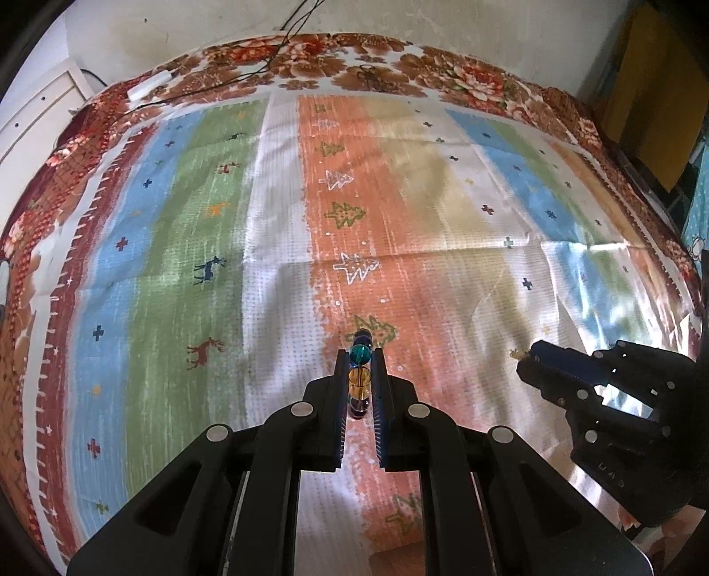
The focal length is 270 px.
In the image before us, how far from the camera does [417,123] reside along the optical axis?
0.418m

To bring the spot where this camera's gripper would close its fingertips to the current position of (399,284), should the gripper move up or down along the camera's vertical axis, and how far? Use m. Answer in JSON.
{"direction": "up", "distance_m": 0.042}

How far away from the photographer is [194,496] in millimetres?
40

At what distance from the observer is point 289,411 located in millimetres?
76

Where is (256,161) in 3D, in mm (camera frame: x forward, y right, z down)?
(312, -135, -173)

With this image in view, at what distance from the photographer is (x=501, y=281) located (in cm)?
26.6

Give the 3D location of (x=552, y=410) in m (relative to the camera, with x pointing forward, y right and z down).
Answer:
(0.200, 0.190, 0.116)

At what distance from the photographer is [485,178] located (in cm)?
35.8

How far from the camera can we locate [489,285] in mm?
262

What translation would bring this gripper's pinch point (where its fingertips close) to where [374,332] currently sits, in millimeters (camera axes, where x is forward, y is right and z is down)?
(94, 13, -2)

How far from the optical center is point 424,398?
20.1 cm

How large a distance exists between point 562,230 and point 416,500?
0.411 metres

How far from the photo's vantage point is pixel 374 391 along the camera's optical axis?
0.093 m

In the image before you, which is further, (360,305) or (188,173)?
(188,173)

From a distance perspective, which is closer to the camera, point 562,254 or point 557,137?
point 562,254

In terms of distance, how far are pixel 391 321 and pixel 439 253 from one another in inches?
3.74

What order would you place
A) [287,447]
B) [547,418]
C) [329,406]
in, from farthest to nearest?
[547,418]
[329,406]
[287,447]

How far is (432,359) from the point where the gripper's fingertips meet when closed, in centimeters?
10.9

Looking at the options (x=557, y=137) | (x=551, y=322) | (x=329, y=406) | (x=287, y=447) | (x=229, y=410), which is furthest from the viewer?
(x=557, y=137)

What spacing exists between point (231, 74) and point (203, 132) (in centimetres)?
31.1

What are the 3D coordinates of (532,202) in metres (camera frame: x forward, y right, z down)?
(0.352, 0.275, -0.143)

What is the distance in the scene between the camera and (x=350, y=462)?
6.63 inches

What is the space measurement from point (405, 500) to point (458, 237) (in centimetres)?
26.4

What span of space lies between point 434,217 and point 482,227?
2.46 inches

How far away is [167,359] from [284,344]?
0.105 meters

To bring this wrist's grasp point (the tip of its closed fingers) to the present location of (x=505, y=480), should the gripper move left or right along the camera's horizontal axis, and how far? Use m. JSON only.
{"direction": "right", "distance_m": 0.036}

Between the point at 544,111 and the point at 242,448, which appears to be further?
the point at 544,111
